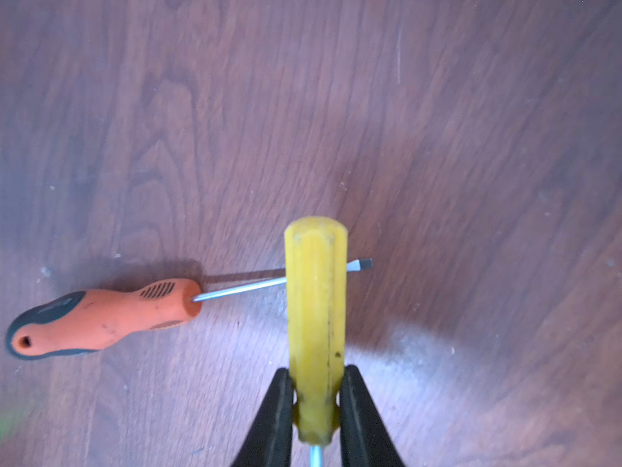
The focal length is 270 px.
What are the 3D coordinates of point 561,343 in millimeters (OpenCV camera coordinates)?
(90, 37, 95)

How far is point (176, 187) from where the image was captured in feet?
0.363

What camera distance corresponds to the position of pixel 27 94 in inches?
4.50

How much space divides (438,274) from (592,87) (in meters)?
0.069

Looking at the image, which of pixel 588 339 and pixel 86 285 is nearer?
pixel 588 339

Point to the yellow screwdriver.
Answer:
(315,293)

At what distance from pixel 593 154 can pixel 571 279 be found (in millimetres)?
39

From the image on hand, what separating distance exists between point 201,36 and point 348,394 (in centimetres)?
11.9

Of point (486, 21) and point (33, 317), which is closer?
point (486, 21)

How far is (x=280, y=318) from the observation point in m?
0.114

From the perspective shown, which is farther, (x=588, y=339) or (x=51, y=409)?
(x=51, y=409)

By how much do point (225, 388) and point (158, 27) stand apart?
14.1 centimetres

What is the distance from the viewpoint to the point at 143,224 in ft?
0.384

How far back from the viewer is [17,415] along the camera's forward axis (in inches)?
6.30

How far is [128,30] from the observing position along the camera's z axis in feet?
0.331

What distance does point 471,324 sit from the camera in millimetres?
99

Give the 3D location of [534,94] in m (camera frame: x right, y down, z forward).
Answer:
(0.069, -0.040, 0.081)

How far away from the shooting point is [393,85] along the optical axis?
0.288ft
